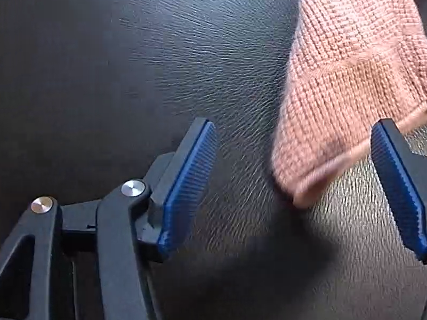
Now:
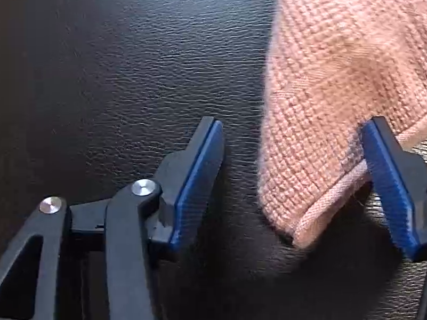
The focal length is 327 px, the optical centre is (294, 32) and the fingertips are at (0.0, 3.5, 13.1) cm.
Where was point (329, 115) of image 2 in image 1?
[334, 101]
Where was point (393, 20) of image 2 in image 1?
[390, 35]
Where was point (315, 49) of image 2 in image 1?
[328, 50]
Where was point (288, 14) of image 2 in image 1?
[309, 22]
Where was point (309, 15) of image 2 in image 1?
[325, 24]
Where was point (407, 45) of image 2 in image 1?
[399, 57]
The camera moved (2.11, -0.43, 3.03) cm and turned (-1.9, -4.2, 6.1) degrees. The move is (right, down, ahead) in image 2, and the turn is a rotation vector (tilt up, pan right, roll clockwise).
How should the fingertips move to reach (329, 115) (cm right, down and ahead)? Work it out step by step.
In image 1: (334, 101)
Lens distortion: small
Without the rotation = (334, 101) rotated by (1.9, 4.2, -6.1) degrees = (365, 85)
Shift in x = 365 - 329 = 36 px
Pixels from centre = 365 - 294 = 71 px
Depth = (focal length * move right - pixels from centre * move ahead) / shift = (327 * 2.11 - 71 * 3.03) / 36 = (689.97 - 215.13) / 36 = 474.84 / 36 = 13.2 cm
Right of the camera = (x - centre x) * depth / focal length = (329 - 294) * 13.2 / 327 = 1.4 cm
Down from the camera = (y - centre y) * depth / focal length = (115 - 32) * 13.2 / 327 = 3.4 cm
From the fingertips = (right, down, depth) - fingertips = (1.4, 3.4, 13.2) - (0.0, 3.5, 13.1) = (1.4, -0.1, 0.1) cm
Would the fingertips close on that exact spot? yes
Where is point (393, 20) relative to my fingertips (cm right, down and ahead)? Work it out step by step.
In image 1: (390, 35)
Lens distortion: small
Without the rotation = (390, 35) rotated by (1.9, 4.2, -6.1) degrees = (416, 12)
Shift in x = 416 - 393 = 23 px
Pixels from centre = 416 - 294 = 122 px
Depth = (focal length * move right - pixels from centre * move ahead) / shift = (327 * 2.11 - 122 * 3.03) / 23 = (689.97 - 369.66) / 23 = 320.31 / 23 = 13.9 cm
Right of the camera ≈ 4.4 cm
Down from the camera ≈ -0.6 cm
From the fingertips = (right, down, depth) - fingertips = (4.4, -0.6, 13.9) - (0.0, 3.5, 13.1) = (4.4, -4.1, 0.8) cm
Would the fingertips close on that exact spot? no
